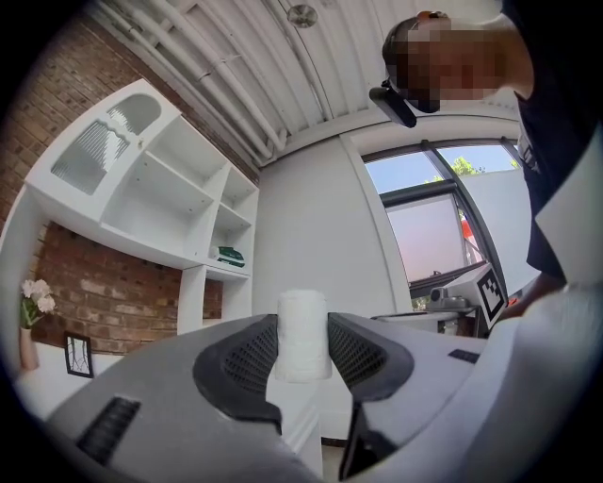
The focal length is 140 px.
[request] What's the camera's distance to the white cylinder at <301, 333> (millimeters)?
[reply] Around 99 mm.
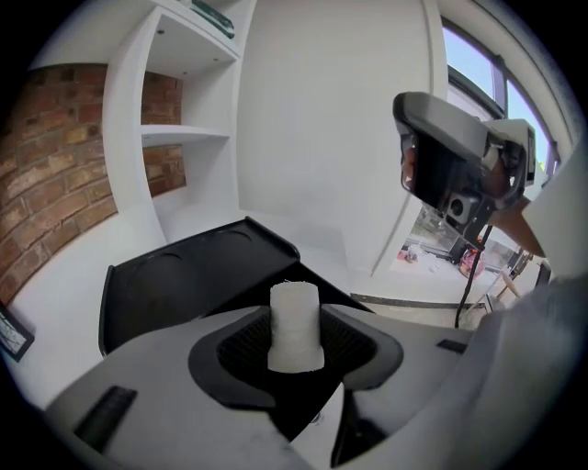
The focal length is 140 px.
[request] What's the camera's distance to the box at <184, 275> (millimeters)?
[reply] Around 141 mm.
